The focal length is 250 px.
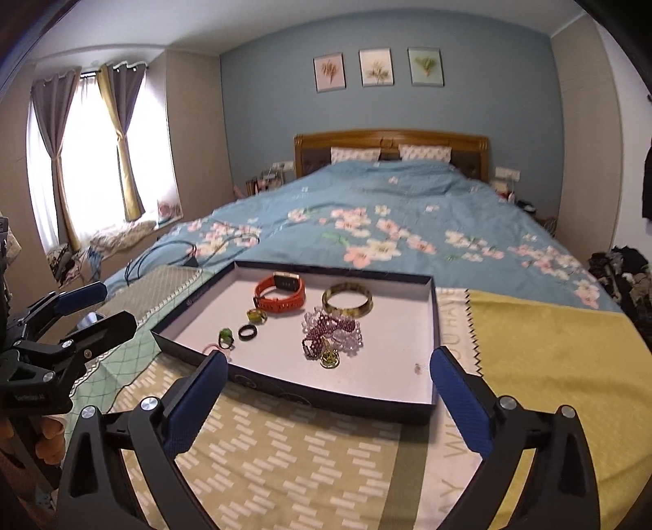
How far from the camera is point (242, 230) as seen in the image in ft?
3.23

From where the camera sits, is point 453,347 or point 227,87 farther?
point 227,87

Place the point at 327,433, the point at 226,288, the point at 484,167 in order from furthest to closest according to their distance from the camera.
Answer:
the point at 484,167 > the point at 226,288 > the point at 327,433

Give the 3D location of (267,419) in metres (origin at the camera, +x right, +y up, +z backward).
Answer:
(-0.050, -0.113, -0.181)

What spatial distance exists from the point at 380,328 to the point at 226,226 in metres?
0.97

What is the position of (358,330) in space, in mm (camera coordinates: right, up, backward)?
(33, -51, -262)

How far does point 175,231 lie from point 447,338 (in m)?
1.17

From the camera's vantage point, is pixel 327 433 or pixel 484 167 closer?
pixel 327 433

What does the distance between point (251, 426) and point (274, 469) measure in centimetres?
4.4

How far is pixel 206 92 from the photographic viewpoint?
76.85 inches

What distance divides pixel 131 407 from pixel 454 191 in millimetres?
1756

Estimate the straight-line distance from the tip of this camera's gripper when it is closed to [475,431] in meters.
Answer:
0.08

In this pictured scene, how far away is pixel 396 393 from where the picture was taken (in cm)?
19.4

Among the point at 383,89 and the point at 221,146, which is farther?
the point at 221,146

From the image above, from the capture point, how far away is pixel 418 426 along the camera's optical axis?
0.535 feet

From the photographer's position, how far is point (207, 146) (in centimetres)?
223.6

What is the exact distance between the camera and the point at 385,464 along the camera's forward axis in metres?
0.14

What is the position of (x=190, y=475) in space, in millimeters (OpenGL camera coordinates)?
(-105, -148, -128)

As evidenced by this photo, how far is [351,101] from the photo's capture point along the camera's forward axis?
73.67 inches

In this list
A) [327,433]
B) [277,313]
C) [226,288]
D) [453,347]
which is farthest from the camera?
[226,288]

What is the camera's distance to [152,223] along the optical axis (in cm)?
187.7

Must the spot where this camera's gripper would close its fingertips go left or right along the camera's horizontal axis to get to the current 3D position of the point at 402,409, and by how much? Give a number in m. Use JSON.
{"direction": "right", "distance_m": 0.052}

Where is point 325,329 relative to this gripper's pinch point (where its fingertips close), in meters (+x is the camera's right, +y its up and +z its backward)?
(-0.003, -0.010, -0.116)

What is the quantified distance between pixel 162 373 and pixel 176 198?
2.48 meters

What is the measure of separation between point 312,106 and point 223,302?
7.928 feet

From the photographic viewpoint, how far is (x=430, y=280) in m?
0.30

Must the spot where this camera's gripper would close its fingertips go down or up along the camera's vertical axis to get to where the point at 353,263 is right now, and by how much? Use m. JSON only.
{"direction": "up", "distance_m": 0.078}
